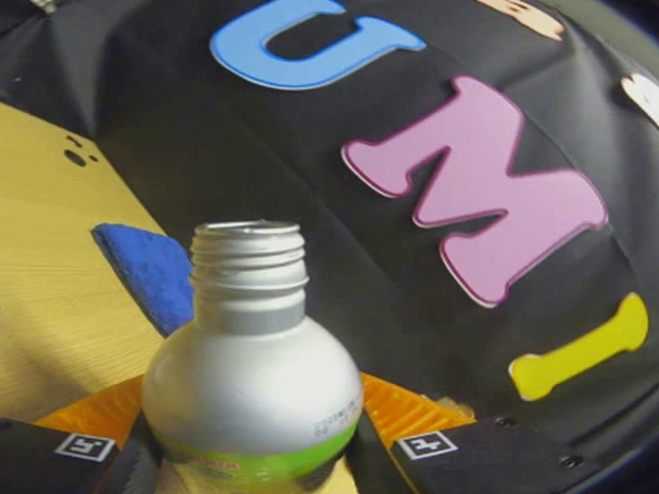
the point at (104, 229) z-depth	30.3 centimeters
estimated depth of the point at (317, 139)	44.7 centimeters
the point at (249, 449)/the point at (66, 117) farther from lens	The point at (66, 117)
the point at (161, 241) distance to camera	42.0 centimeters
the point at (152, 403) depth (from camera)	7.6 centimeters
the point at (282, 372) z-depth	8.0 centimeters
spatial distance the point at (282, 372) to the point at (152, 403)	4.3 centimeters
the point at (66, 117) to the point at (317, 139) straight line	49.6 centimeters
